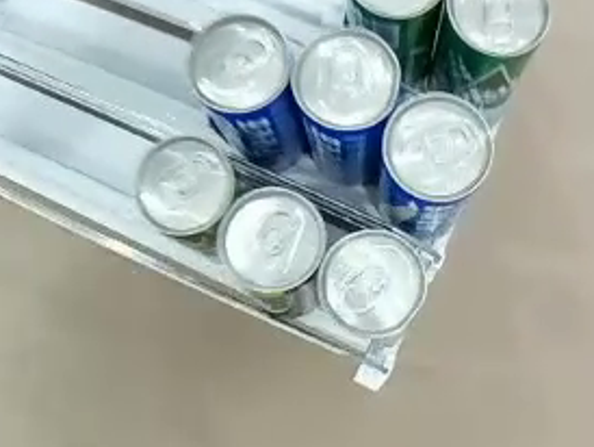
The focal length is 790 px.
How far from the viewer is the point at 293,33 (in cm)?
51.6

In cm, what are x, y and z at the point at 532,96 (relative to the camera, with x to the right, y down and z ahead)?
(15.7, -8.6, 50.2)

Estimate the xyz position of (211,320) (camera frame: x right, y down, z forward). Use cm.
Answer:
(-5.5, 6.2, 50.0)

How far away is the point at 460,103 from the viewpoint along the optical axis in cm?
36.0

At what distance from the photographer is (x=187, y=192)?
38.5 cm

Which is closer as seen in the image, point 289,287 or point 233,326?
point 289,287

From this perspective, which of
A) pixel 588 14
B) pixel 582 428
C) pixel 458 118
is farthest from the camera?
pixel 588 14

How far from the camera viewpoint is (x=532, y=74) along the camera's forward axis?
0.50m

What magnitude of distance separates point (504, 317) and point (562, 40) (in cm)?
19.3

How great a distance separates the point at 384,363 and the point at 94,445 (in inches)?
7.91

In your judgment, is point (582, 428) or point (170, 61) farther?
point (170, 61)

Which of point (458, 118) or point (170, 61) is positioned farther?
point (170, 61)

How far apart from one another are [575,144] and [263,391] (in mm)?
262

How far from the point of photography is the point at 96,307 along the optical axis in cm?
50.7

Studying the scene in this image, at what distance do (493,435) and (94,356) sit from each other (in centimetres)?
26.7

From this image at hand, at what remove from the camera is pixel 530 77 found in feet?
1.65

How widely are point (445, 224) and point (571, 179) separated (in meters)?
0.11

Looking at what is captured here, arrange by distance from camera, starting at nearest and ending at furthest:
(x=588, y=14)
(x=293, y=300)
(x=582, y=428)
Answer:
(x=293, y=300)
(x=582, y=428)
(x=588, y=14)

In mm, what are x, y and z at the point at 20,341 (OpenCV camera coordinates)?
(-190, 80, 508)

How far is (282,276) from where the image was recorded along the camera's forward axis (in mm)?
376

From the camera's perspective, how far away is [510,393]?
47.9cm

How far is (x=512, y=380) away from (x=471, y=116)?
0.20 m

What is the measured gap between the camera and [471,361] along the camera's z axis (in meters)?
0.48
